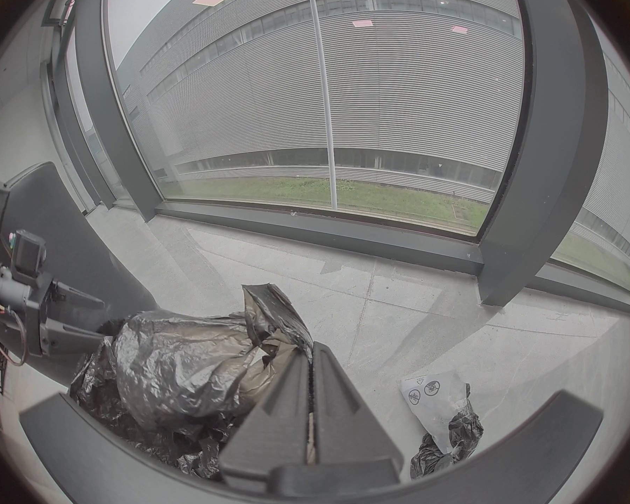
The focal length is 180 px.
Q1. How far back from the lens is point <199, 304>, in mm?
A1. 401 mm, roughly.

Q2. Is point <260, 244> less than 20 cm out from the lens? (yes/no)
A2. No.

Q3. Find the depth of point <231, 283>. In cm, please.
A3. The camera is 44.1 cm from point <231, 283>.

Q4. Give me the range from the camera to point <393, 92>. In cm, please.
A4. It's roughly 25.9 cm from the lens.

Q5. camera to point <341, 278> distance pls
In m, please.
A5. About 0.420 m.

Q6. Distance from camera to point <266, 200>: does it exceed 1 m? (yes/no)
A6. No.

